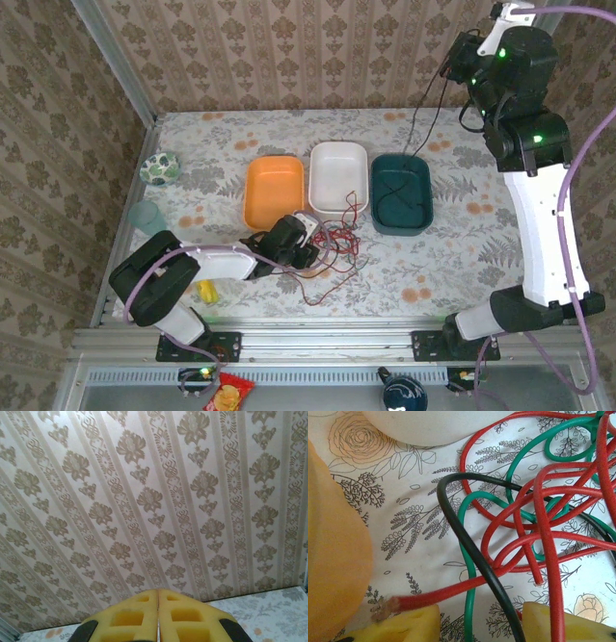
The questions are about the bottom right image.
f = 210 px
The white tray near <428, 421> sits 9.4 cm from the gripper's fingertips.
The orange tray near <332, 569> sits 6.1 cm from the gripper's fingertips.
